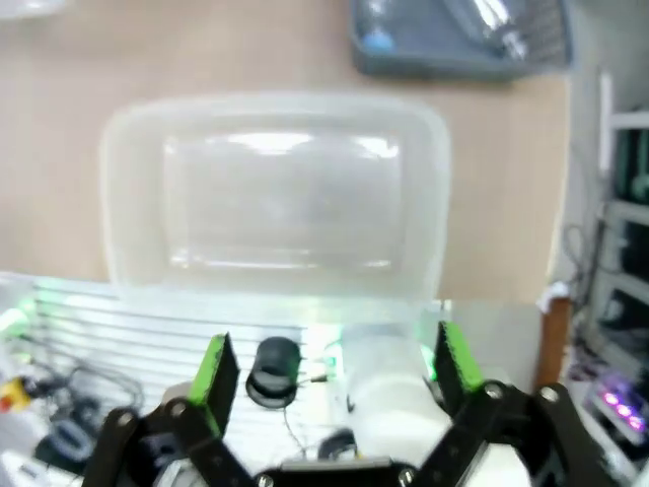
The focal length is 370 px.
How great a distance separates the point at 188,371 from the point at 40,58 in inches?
23.31

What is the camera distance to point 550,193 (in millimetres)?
412

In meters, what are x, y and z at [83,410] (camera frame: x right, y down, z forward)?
(-0.530, 0.350, 0.632)

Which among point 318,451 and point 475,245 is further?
point 318,451

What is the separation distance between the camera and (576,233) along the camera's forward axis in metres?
1.29

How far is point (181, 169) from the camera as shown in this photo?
15.96 inches

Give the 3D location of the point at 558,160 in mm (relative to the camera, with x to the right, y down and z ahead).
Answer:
(302, -117, 401)

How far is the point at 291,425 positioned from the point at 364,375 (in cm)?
27.9

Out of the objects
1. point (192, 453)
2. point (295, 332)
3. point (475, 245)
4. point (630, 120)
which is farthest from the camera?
point (630, 120)

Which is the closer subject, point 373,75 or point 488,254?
point 373,75

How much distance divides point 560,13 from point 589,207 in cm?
131.0

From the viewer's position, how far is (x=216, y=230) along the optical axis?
423 mm

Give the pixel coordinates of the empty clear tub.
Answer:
(274, 193)

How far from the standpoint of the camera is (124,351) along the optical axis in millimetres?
620

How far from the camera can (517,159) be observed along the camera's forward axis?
403 millimetres

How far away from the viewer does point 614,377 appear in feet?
4.70

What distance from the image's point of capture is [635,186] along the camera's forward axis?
112.1 centimetres

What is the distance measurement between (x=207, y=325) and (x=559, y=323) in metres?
1.45

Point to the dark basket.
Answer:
(455, 55)
